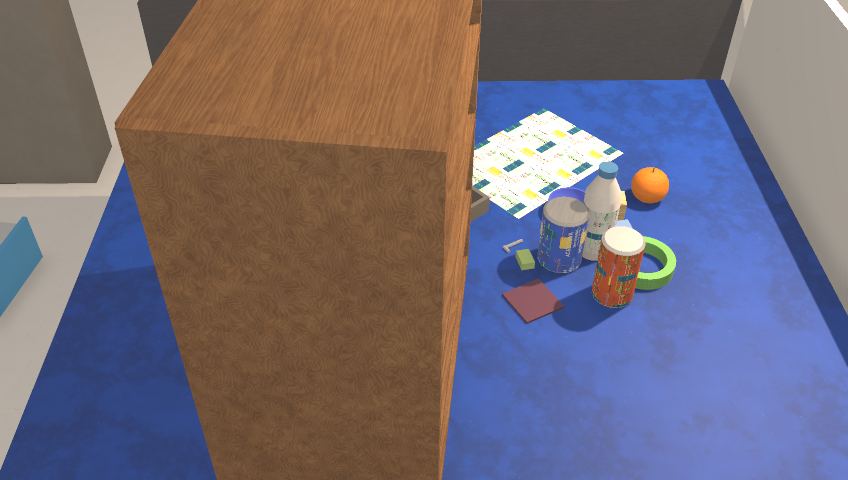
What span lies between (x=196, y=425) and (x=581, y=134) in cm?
94.6

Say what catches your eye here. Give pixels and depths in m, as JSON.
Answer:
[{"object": "tile", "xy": [533, 301], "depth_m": 1.359}]

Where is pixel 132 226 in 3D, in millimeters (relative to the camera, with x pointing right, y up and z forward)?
(-513, 24, 1497)

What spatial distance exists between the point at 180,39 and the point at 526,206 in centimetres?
84.8

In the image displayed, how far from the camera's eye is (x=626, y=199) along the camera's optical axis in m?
1.556

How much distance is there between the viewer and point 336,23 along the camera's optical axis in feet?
2.754

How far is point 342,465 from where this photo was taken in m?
1.005

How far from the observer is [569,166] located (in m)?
1.629

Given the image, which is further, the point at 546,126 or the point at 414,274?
the point at 546,126

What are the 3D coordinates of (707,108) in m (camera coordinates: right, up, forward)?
(0.593, 0.275, 1.779)

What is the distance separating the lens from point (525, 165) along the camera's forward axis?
1.631 metres

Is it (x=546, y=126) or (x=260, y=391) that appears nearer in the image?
(x=260, y=391)

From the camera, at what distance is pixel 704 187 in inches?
62.32

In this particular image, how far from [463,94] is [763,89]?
953mm

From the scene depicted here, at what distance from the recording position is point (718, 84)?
6.064 feet

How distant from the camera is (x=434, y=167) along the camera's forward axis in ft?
2.274

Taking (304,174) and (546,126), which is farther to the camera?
(546,126)

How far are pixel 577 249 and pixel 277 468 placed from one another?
612 millimetres
